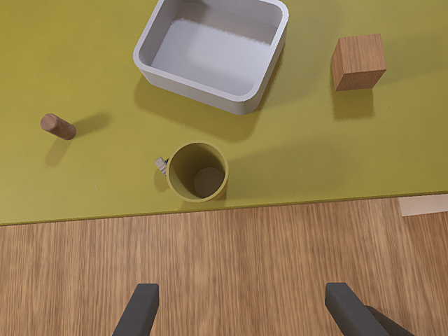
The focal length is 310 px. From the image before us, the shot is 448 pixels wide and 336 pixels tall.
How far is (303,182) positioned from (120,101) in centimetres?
29.6

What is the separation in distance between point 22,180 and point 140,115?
202 mm

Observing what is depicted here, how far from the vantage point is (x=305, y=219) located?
3.456 feet

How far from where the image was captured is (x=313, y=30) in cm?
45.6

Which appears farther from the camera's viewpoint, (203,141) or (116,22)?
(116,22)

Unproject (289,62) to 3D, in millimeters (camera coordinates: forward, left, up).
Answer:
(450, -95, 154)

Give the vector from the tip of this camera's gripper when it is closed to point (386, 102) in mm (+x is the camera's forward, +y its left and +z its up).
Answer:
(305, -215, 137)

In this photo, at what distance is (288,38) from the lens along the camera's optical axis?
458 mm

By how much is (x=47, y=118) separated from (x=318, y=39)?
0.401 m

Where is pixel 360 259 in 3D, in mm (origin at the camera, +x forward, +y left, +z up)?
(1006, -446, -297)

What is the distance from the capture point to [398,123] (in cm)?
41.4

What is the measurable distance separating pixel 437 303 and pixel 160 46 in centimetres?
108.1

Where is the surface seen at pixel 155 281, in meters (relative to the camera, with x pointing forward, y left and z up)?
(1.070, 0.236, -0.392)

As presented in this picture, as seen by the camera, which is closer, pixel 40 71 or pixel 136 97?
pixel 136 97

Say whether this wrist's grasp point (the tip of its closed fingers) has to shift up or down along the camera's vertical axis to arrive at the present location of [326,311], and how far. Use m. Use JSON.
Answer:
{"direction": "down", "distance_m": 0.412}

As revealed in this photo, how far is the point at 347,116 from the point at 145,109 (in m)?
0.290

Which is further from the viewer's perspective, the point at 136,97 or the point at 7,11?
the point at 7,11

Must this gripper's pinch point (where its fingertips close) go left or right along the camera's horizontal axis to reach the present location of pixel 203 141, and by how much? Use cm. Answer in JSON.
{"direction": "left", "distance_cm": 3.0}

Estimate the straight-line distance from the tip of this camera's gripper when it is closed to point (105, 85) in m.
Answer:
0.447

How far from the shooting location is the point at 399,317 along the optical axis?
959 mm

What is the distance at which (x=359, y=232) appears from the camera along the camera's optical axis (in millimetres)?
1023

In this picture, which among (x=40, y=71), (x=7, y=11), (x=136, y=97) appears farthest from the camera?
(x=7, y=11)

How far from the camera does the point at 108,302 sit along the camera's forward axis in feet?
3.527

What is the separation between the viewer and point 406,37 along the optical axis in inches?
17.20

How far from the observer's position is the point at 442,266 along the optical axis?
38.33 inches

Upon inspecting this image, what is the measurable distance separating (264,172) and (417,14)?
0.317 meters

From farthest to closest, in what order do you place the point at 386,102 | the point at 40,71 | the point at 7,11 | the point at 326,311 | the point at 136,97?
the point at 326,311, the point at 7,11, the point at 40,71, the point at 136,97, the point at 386,102
